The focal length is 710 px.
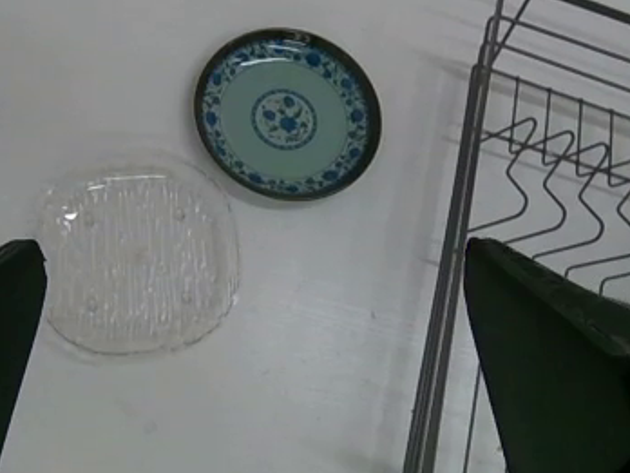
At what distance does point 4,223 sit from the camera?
0.488 metres

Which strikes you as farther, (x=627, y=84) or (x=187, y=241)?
(x=627, y=84)

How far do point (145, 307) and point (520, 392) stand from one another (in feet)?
1.343

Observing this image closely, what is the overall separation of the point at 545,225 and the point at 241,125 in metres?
0.263

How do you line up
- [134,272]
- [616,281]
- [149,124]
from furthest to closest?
[616,281] → [149,124] → [134,272]

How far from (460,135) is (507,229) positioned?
8.7 cm

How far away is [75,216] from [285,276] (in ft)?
0.520

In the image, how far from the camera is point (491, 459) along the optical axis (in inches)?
20.81

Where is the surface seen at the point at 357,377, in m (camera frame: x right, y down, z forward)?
(0.030, 0.100, 0.521)

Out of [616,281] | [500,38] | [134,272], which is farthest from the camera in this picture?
[500,38]

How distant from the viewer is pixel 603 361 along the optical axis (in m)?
0.087

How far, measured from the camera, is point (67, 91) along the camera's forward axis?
526 millimetres

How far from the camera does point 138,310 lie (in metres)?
0.495

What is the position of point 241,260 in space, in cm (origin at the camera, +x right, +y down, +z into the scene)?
(-5.4, 1.7, 52.3)

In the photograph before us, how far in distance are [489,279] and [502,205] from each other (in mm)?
476

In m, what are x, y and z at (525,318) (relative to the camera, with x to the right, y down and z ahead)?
(0.033, 0.012, 0.114)

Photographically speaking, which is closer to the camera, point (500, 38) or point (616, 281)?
point (616, 281)

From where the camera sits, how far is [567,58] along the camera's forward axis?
25.75 inches

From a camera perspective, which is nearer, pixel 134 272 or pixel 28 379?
pixel 28 379

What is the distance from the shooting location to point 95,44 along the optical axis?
0.543 metres

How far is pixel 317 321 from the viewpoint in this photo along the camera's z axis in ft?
1.723

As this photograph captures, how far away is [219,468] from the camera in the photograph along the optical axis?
0.481m

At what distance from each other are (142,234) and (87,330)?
77 mm
